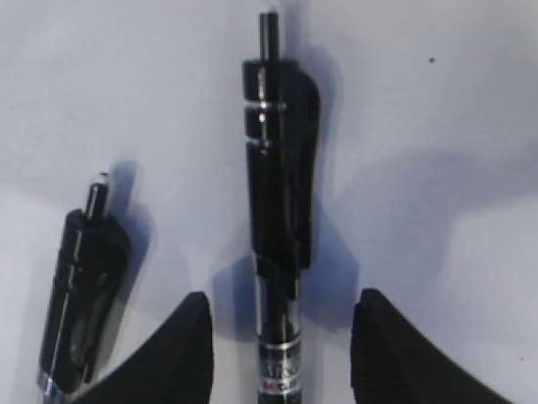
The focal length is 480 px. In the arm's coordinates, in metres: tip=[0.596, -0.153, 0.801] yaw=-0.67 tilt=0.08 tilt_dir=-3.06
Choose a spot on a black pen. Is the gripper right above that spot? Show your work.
Black pen: at (280, 93)
Spot straight below the gripper: (279, 304)
Gap right in the picture ≈ 0.000 m
Gap up in the picture ≈ 0.053 m
Picture right, in the arm's axes = (cos(yaw), sin(yaw)) = (cos(-0.67), sin(-0.67)) = (0.784, -0.621)
Picture up, in the arm's axes = (-sin(yaw), cos(yaw)) = (0.621, 0.784)
Move = gap right × picture right + gap up × picture up = 0.000 × (0.784, -0.621) + 0.053 × (0.621, 0.784) = (0.033, 0.042) m
Target = tip + move = (0.596, -0.153) + (0.033, 0.042) = (0.629, -0.111) m
Length of the move = √(0.033² + 0.042²) = 0.053 m
Lined up (within 0.02 m)? 0.053 ≥ 0.02, so no
